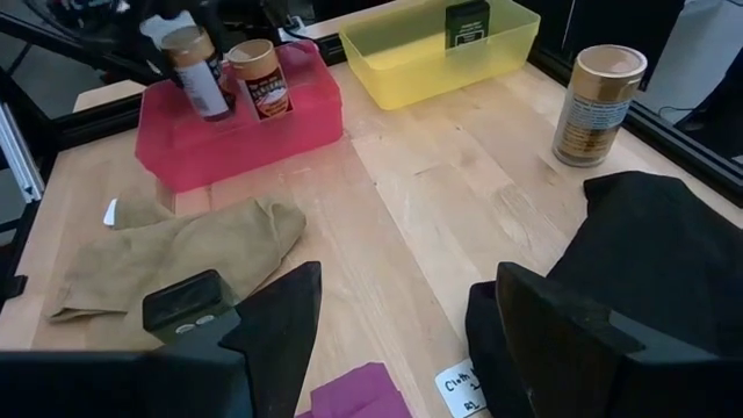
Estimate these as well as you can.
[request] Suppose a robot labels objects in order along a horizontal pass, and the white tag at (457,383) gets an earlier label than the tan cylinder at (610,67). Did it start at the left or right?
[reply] left
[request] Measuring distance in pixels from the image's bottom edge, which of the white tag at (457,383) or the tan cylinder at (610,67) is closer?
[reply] the white tag
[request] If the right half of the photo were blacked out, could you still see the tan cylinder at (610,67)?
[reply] no
